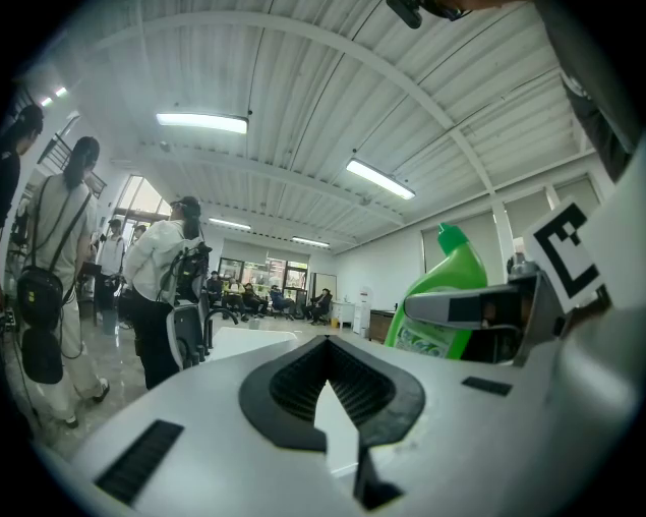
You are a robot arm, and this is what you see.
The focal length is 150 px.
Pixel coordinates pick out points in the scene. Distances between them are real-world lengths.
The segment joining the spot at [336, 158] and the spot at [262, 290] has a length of 4.18 meters.
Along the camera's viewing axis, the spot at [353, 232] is 4.63 meters out.
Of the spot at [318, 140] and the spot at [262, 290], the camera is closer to the spot at [318, 140].
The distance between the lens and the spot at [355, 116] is 1.36 meters.
